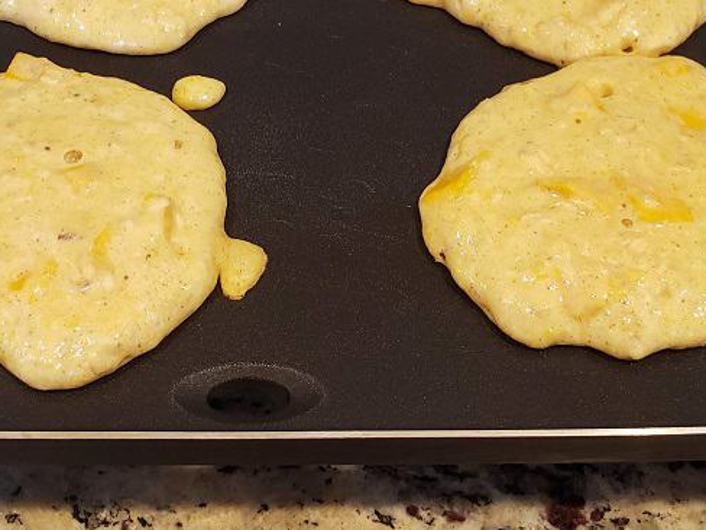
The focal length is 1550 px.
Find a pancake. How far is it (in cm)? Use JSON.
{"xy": [16, 223], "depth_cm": 48.2}
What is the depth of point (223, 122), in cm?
53.2
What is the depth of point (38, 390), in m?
0.45
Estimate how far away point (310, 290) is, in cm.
48.0
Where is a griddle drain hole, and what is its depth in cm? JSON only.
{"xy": [248, 393], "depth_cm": 45.1}
